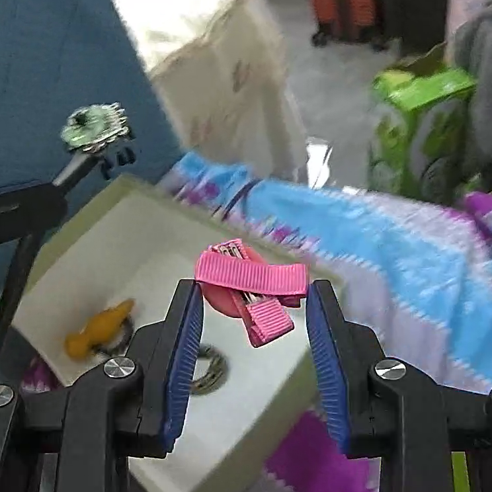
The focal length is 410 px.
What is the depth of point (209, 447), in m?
0.27
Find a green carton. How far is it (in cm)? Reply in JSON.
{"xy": [419, 96], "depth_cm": 64.3}
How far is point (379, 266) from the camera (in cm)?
34.9
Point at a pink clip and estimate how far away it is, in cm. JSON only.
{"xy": [250, 289], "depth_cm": 11.6}
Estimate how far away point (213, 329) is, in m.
0.35
